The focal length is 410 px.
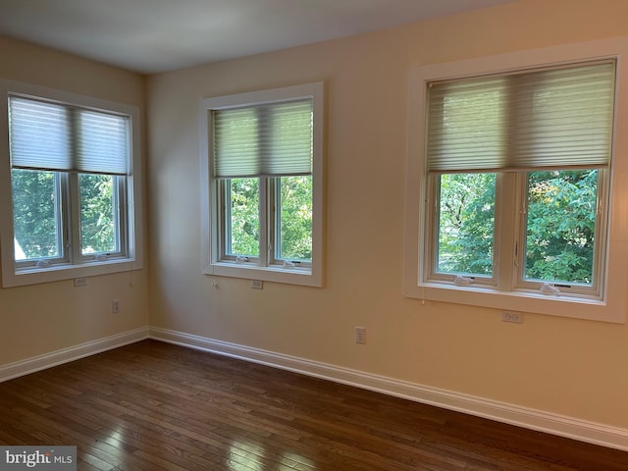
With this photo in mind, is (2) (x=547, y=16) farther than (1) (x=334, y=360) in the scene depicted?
No

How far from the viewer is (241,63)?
366cm

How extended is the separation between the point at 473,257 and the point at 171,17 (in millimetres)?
2680

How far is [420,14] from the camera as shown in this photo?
108 inches

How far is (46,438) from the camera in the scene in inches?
97.5

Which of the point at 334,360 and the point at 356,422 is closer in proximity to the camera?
the point at 356,422

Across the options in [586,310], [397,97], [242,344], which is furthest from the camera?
[242,344]

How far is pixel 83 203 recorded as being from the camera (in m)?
3.85

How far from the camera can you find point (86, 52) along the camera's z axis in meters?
3.56

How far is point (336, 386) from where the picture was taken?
3279 mm

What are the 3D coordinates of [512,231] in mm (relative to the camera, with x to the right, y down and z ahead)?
(1327, -29, 2762)

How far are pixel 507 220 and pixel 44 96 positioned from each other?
3.74 m

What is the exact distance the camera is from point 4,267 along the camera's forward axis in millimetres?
3242

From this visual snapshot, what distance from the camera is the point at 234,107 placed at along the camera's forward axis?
3.72 metres

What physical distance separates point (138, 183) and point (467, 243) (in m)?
3.21

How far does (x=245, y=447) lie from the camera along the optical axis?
242 cm

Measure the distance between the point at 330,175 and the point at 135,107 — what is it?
2.26 meters

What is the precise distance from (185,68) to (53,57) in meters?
1.09

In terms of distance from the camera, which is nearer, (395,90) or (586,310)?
(586,310)

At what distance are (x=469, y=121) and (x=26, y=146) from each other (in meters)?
3.43

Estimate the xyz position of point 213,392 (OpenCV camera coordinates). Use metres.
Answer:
(-0.76, 1.19, 3.14)

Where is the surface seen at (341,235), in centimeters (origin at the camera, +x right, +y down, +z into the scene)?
(22, 0, 327)

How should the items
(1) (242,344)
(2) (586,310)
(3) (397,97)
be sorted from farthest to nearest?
(1) (242,344) > (3) (397,97) > (2) (586,310)
